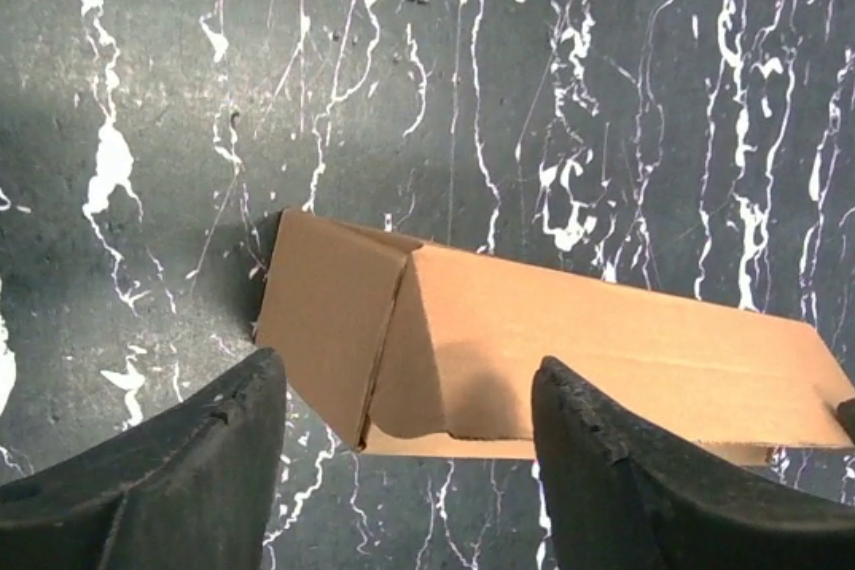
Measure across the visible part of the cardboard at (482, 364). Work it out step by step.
Actual span ≈ 19.5 cm
Edge pixels: (261, 315), (851, 446)
Span in the image = √((851 - 261)² + (446 - 315)²) = 604 px
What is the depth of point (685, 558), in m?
0.063
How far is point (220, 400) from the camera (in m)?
0.112
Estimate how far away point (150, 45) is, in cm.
21.4
